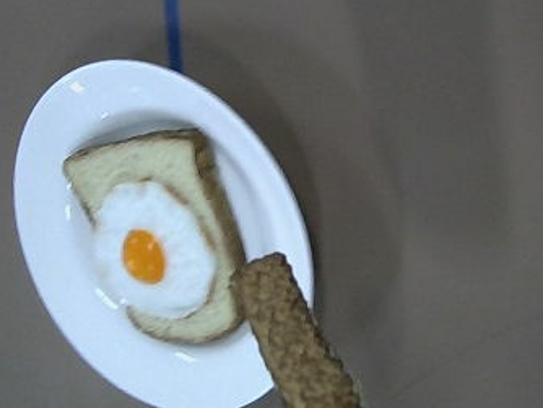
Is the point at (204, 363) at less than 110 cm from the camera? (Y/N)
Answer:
Y
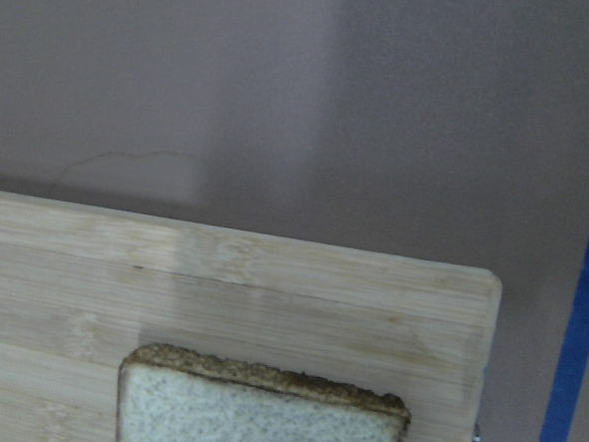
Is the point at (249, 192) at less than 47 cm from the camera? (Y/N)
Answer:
Y
